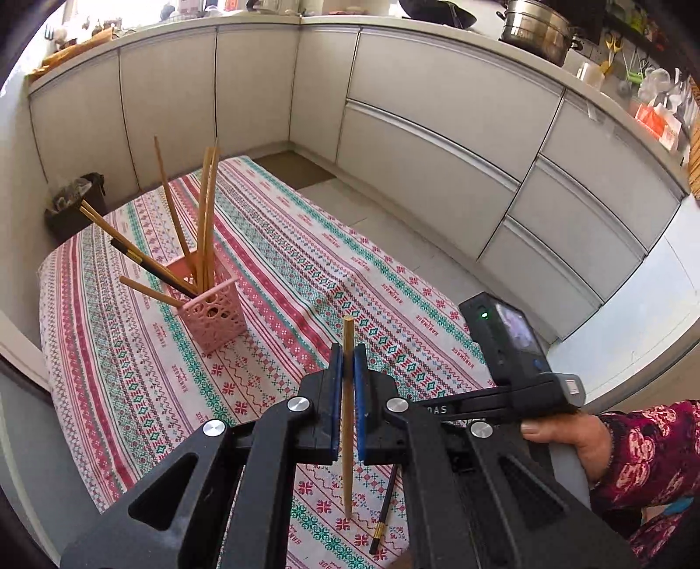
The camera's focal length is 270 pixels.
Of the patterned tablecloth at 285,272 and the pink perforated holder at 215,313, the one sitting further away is the patterned tablecloth.
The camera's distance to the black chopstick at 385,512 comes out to 20.4 cm.
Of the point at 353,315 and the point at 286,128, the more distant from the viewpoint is the point at 286,128.
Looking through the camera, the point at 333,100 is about 92.4 cm away.
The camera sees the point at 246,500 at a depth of 3.7 cm.
